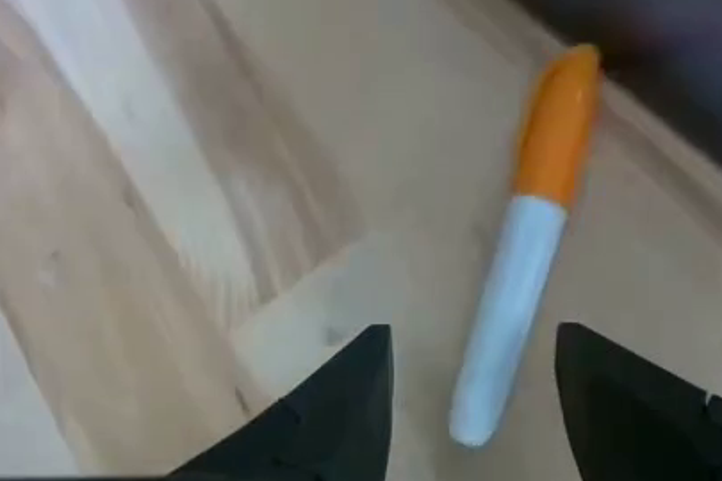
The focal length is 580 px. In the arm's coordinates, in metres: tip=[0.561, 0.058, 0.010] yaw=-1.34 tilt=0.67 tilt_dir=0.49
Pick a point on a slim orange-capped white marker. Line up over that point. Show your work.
Slim orange-capped white marker: at (519, 278)
Spot straight below the gripper: (490, 361)
Gap right in the picture ≈ 0.007 m
Gap up in the picture ≈ 0.016 m
Picture right, in the arm's axes = (cos(yaw), sin(yaw)) = (cos(-1.34), sin(-1.34)) = (0.229, -0.973)
Picture up, in the arm's axes = (-sin(yaw), cos(yaw)) = (0.973, 0.229)
Move = gap right × picture right + gap up × picture up = 0.007 × (0.229, -0.973) + 0.016 × (0.973, 0.229) = (0.017, -0.003) m
Target = tip + move = (0.561, 0.058) + (0.017, -0.003) = (0.578, 0.055) m
Distance to move = √(0.017² + (-0.003)²) = 0.017 m
Already lined up (within 0.02 m)? 0.017 < 0.02, so yes
